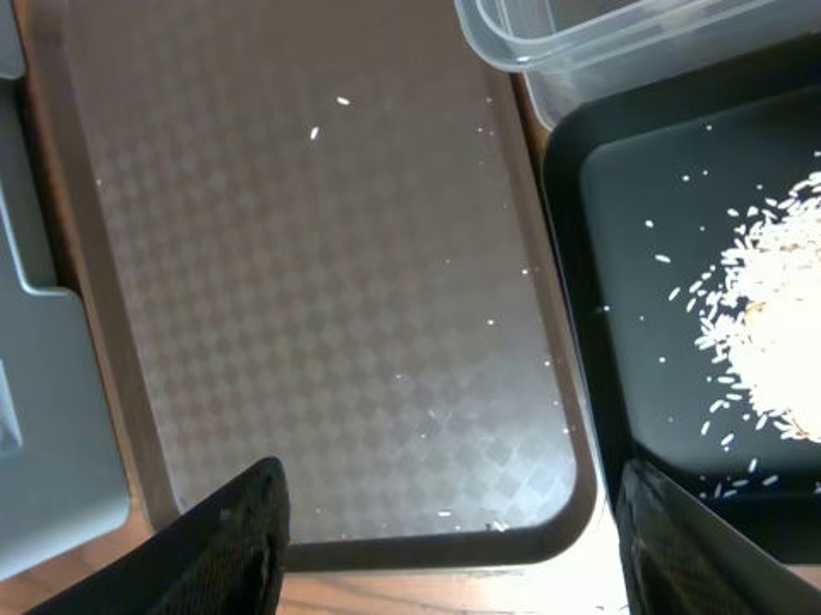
Q: In your own frame, how far and which ways do you need to move to touch the shallow black rectangular plastic tray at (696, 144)?
A: right: 10.5 centimetres; up: 3.6 centimetres; forward: 17.1 centimetres
